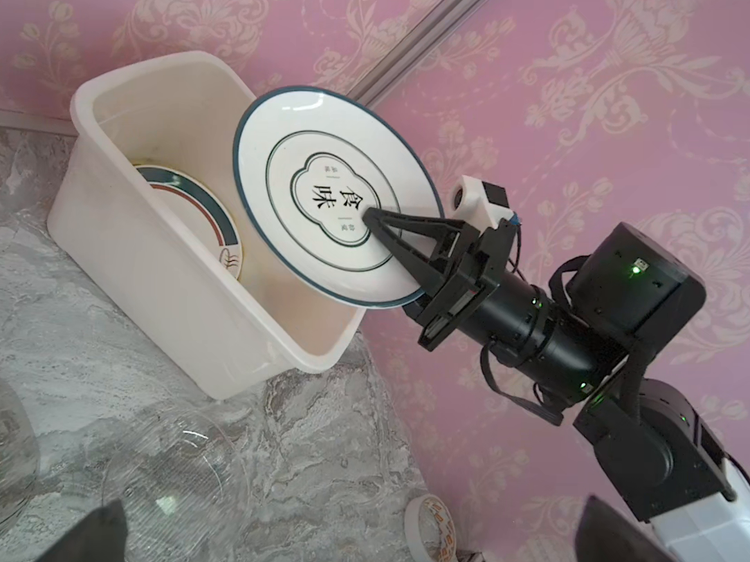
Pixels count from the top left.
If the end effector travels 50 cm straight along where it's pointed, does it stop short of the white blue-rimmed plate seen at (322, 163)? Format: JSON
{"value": false}
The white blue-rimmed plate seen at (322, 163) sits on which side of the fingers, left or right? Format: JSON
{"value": "left"}
